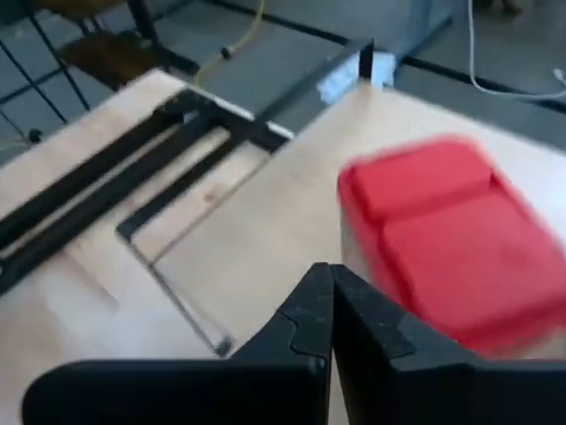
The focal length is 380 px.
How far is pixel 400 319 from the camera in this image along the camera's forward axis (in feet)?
0.232

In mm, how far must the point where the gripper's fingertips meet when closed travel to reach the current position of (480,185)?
52

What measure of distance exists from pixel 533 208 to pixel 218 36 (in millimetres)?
2430

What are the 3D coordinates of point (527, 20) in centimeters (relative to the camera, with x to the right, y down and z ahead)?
(130.6, -102.2, 197.6)

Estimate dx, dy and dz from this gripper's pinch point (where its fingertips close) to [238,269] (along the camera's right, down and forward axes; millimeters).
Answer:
(-36, 10, 85)

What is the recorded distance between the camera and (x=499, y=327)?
0.090 m

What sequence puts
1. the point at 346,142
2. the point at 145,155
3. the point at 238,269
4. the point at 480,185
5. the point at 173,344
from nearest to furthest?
the point at 480,185 < the point at 238,269 < the point at 346,142 < the point at 173,344 < the point at 145,155

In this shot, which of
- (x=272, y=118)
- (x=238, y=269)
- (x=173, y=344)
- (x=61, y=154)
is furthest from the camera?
(x=61, y=154)

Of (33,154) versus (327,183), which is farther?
(33,154)

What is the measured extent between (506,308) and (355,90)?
20.9 cm

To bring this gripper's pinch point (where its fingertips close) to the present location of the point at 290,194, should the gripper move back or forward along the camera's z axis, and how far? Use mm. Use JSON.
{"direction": "forward", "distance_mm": 111}

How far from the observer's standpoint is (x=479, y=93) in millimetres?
1661

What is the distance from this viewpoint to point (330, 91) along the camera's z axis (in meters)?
0.248

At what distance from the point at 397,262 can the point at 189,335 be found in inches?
10.70

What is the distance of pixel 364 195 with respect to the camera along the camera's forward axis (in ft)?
0.366

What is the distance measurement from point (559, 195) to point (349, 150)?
0.116m

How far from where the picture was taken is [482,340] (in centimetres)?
9.1

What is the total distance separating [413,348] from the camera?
0.195 feet

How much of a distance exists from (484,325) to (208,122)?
1.446 ft

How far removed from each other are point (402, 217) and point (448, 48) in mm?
2131

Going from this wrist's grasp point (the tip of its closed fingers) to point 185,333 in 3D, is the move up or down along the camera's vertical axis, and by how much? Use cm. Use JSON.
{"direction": "down", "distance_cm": 8.5}

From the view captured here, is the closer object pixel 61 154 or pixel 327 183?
pixel 327 183

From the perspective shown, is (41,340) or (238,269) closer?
(238,269)

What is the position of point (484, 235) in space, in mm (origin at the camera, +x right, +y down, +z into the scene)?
(55, 6, 101)

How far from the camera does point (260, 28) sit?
7.532 ft

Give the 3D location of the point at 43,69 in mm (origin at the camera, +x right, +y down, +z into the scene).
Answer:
(-1409, -843, 2278)

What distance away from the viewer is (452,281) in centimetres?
9.5
